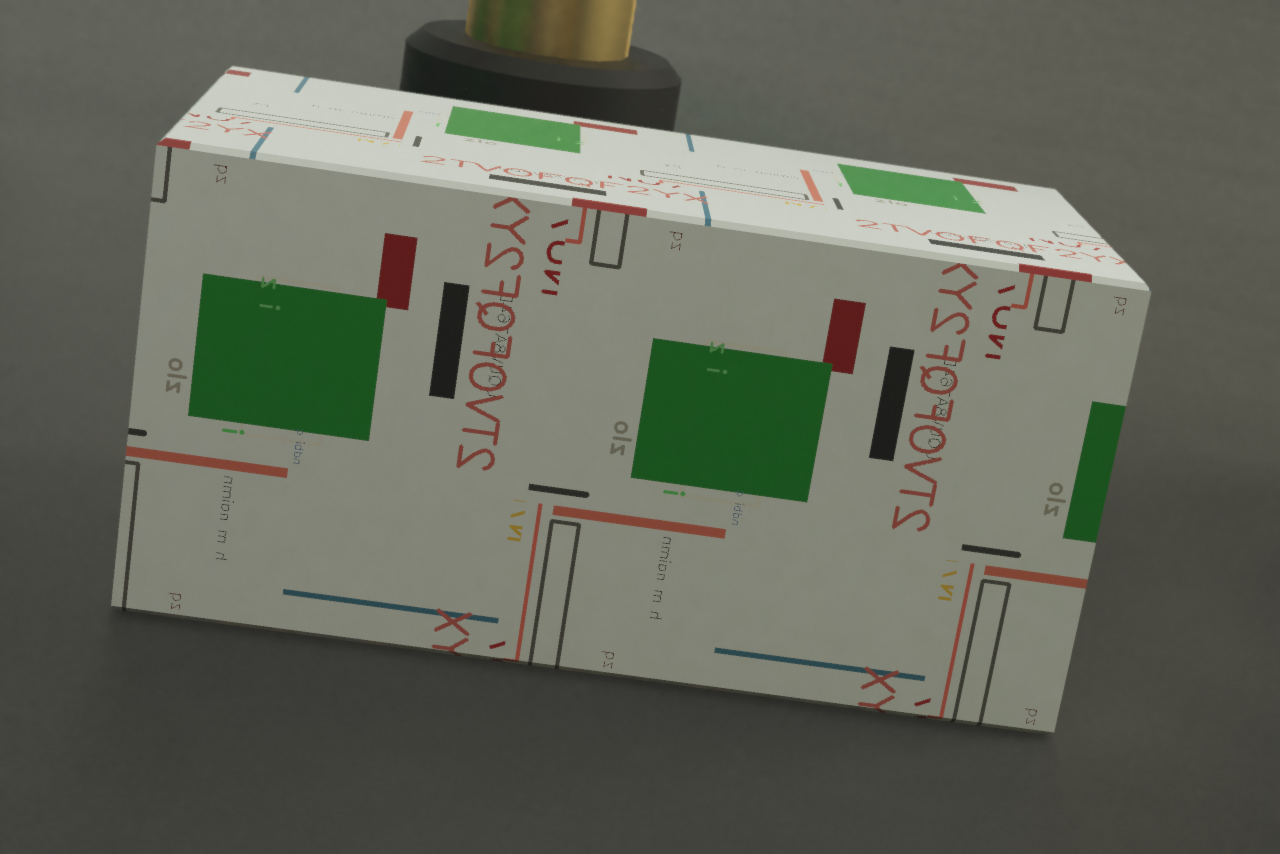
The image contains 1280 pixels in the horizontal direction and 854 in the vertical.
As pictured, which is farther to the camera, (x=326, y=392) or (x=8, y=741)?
(x=326, y=392)

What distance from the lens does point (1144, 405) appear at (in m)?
0.51

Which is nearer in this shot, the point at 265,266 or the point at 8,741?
the point at 8,741

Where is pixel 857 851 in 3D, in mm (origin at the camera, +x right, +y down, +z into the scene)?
(26, 50, 285)

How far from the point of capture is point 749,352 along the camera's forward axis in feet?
1.02

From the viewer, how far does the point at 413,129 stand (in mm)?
335

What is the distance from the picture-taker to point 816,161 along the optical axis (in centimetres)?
36.1

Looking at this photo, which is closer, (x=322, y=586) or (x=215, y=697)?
(x=215, y=697)

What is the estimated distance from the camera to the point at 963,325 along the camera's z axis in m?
0.31

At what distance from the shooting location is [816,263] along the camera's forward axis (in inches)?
12.14

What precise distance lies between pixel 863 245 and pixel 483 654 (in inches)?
2.92

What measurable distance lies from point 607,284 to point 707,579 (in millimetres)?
42

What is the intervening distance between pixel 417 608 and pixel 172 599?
0.03 meters

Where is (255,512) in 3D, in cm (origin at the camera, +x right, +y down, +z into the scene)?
(-5.0, 1.1, 31.6)

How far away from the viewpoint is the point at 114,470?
1.224 ft

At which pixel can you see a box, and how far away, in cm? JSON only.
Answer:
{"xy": [620, 401], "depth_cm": 31.3}

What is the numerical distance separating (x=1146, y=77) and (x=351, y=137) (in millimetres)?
824

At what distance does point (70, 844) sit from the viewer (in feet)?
0.84
